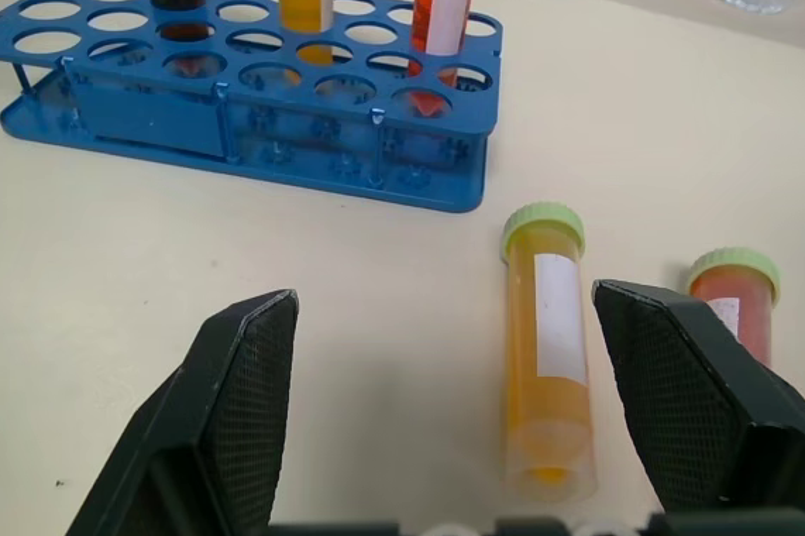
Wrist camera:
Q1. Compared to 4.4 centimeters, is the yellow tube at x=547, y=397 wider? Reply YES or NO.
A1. NO.

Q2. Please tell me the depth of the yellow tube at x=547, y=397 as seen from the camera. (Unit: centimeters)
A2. 18.3 centimeters.

